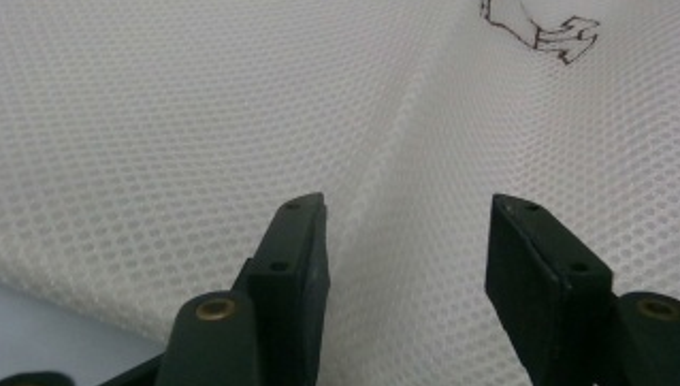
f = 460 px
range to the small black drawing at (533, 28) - 23.0 cm
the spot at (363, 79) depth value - 19.4 cm
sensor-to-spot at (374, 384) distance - 11.6 cm
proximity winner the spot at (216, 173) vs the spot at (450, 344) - the spot at (450, 344)
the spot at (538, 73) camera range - 20.9 cm
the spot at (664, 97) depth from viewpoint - 17.2 cm
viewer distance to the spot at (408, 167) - 17.3 cm
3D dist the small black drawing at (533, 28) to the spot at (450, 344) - 17.6 cm
